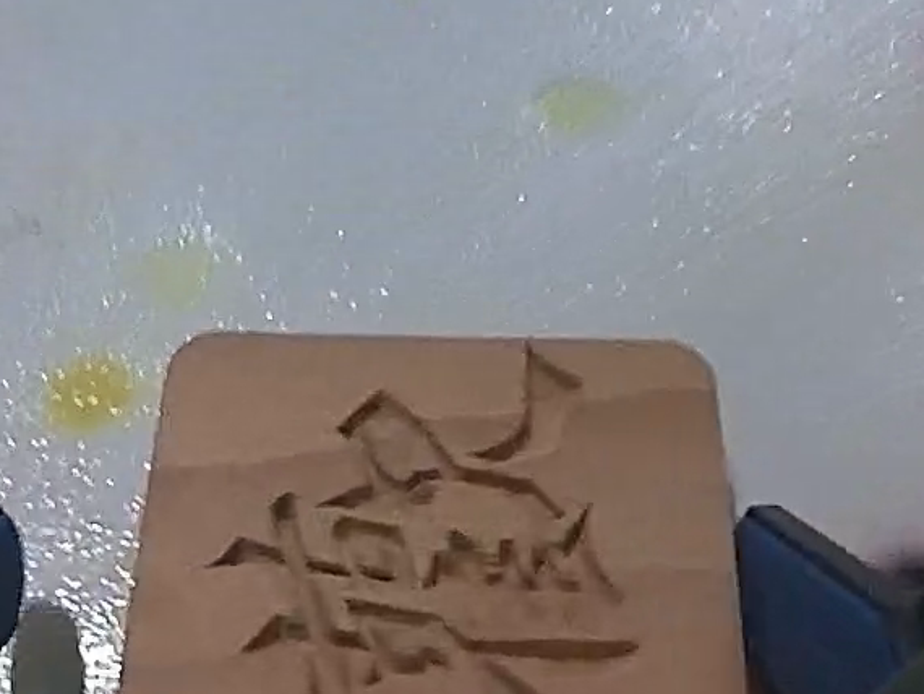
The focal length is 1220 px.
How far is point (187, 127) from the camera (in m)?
0.23
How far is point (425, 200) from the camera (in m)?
0.21
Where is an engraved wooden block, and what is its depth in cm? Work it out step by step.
Location: (428, 574)
Endpoints: (134, 574), (734, 585)
Size in pixels = √((734 − 134)² + (585 − 574)²) = 600 px
Real size ≈ 7.3 cm
Distance = focal length × real size ÷ size in pixels = 1220 × 7.3 ÷ 600 = 14.8 cm
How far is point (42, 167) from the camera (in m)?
0.22
